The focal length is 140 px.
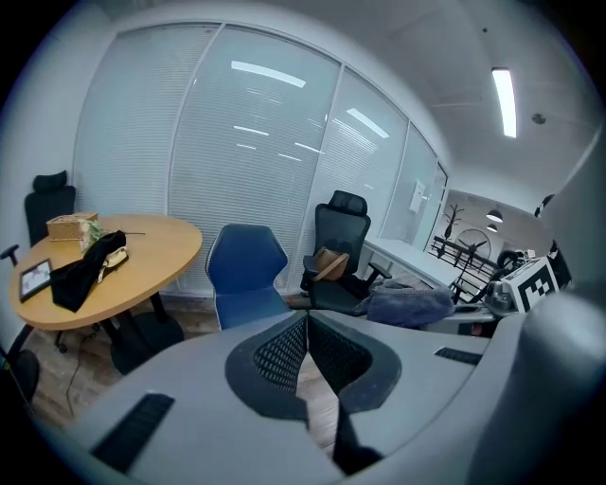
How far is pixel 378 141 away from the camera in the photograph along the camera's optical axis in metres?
1.18

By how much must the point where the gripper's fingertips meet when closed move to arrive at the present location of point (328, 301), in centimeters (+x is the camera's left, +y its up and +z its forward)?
(-14.5, -31.5, 72.9)

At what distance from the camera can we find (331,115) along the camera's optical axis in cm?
92.5

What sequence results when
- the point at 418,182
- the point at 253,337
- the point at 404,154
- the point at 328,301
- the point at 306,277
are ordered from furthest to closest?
the point at 418,182 → the point at 404,154 → the point at 306,277 → the point at 328,301 → the point at 253,337

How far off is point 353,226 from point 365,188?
46.5 cm

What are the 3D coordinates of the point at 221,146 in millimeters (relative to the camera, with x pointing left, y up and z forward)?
(535, 625, 753)

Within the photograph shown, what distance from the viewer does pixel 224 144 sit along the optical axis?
757mm

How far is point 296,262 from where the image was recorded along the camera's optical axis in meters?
1.35

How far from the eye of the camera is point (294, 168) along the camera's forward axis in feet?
3.29

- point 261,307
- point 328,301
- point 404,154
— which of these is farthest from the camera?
point 404,154

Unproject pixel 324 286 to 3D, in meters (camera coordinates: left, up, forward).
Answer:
(-0.149, -0.318, 0.989)

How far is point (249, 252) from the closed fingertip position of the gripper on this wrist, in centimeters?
70.3

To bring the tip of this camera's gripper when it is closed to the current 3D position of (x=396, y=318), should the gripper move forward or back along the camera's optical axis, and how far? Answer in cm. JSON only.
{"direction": "forward", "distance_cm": 7.1}

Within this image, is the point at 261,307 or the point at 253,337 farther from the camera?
the point at 261,307

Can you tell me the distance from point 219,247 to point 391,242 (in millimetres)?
1864

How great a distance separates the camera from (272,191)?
100.9 centimetres

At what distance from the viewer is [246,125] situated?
0.76 m

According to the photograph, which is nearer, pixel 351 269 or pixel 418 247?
pixel 351 269

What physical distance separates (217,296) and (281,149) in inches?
41.00

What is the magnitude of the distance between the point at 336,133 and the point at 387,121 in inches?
29.54

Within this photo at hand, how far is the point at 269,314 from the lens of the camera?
679mm

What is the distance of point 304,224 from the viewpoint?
1214mm

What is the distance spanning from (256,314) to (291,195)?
854 mm

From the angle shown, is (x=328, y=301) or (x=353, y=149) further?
(x=353, y=149)

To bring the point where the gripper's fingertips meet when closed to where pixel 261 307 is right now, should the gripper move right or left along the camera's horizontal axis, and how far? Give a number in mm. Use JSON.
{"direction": "left", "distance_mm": 231}

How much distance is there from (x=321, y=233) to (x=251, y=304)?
0.74 m

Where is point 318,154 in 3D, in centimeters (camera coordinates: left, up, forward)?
(-12.1, 69.4, 102.9)
